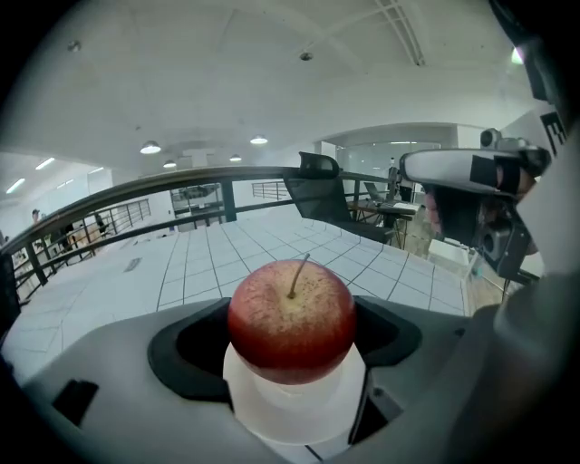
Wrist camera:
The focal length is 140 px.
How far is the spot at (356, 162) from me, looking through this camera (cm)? Approximately 422.6 cm.
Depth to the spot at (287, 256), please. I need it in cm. Approximately 31.4 cm.
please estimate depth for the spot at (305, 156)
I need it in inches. Approximately 30.7 in.
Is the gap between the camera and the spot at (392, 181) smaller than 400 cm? Yes.
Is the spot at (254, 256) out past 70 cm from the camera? No.
